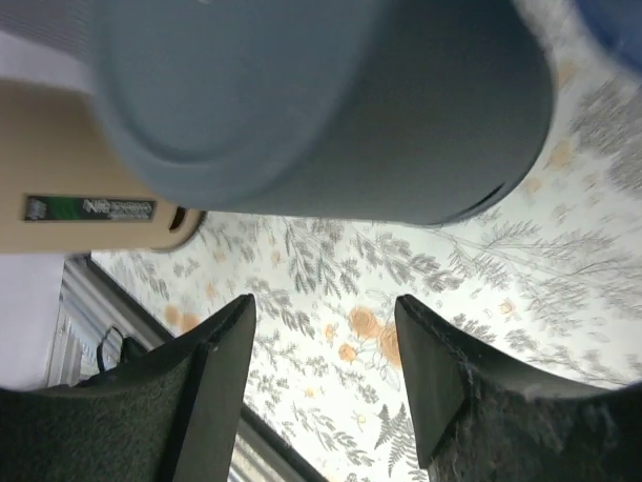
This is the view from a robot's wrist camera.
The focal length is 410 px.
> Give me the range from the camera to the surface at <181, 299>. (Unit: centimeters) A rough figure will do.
55
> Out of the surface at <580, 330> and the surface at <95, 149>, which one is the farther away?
surface at <95, 149>
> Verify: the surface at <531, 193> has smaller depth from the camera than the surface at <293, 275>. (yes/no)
Yes.
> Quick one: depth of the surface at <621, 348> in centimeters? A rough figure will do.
28
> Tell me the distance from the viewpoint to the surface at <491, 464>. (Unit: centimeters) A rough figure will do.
6
